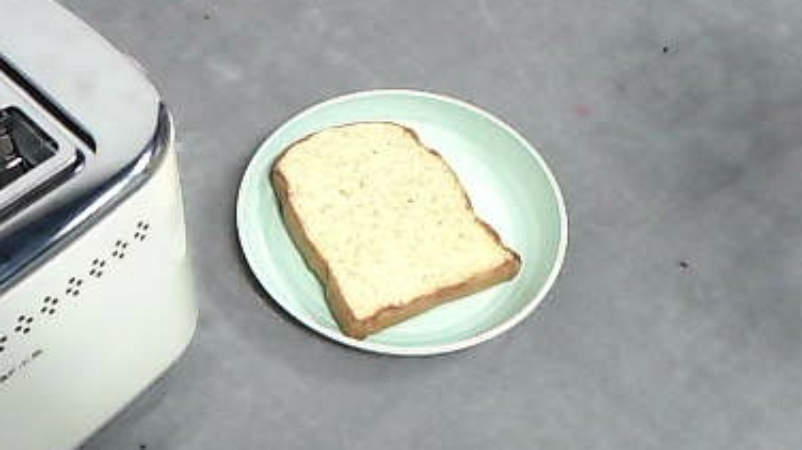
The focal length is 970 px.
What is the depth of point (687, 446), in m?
0.544
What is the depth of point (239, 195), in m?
0.619
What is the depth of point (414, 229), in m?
0.592
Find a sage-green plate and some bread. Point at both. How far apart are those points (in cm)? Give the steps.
Sage-green plate: pixel (510, 184), depth ~ 63.7 cm
Bread: pixel (382, 220), depth ~ 59.6 cm
Gap in the image plane ~ 9.3 cm
Depth gap = 63.7 - 59.6 = 4.1 cm
Distance = sqrt(gap in the image plane**2 + depth gap**2) = sqrt(9.3**2 + 4.1**2) = 10.2 cm
